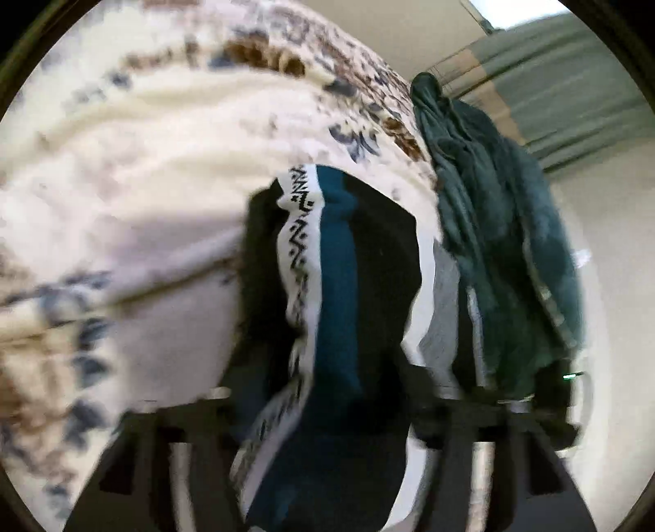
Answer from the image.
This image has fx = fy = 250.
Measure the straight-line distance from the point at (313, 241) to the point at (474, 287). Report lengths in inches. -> Estimated: 15.1 in.
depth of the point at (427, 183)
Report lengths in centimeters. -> Somewhere near 44.5 cm.
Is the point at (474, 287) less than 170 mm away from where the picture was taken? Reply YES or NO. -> NO
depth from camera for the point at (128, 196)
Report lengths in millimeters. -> The depth is 132 mm.
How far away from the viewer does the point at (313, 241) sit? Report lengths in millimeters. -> Close to 106 mm.
